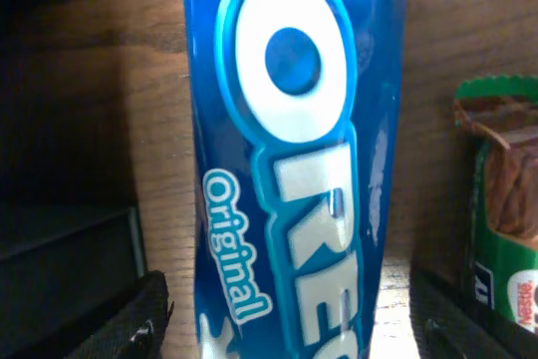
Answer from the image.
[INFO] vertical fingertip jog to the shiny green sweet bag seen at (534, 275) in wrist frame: 2.6 centimeters up
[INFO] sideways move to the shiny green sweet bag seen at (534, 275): 5.1 centimeters to the right
